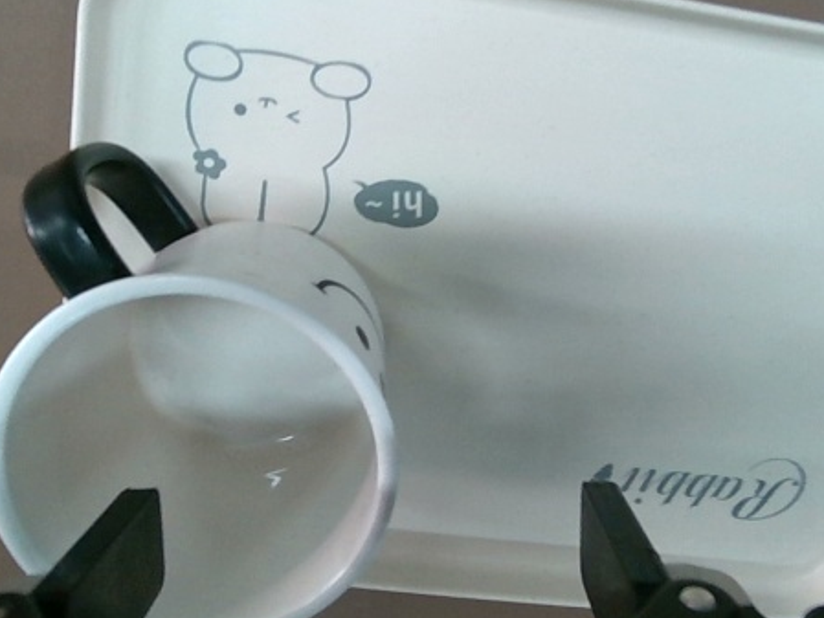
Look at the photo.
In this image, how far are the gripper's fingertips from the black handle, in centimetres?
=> 9.4
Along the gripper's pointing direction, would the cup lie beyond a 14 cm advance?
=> No.
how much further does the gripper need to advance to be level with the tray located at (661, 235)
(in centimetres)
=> 8.9
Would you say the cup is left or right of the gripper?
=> left
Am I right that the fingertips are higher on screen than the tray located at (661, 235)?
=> No.
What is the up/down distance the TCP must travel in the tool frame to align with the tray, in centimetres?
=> up 5.4
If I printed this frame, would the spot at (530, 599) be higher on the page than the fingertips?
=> No.
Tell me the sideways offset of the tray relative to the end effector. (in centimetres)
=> right 9.4
